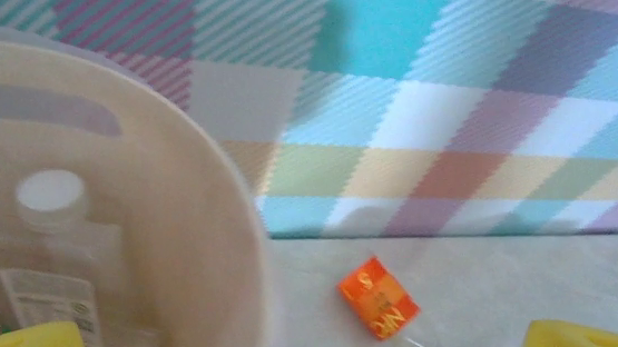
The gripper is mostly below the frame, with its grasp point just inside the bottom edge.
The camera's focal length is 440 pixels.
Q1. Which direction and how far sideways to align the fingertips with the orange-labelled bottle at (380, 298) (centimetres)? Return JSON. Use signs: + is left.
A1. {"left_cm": -8.6}

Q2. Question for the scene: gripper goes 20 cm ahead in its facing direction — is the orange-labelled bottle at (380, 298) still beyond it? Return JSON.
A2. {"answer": true}

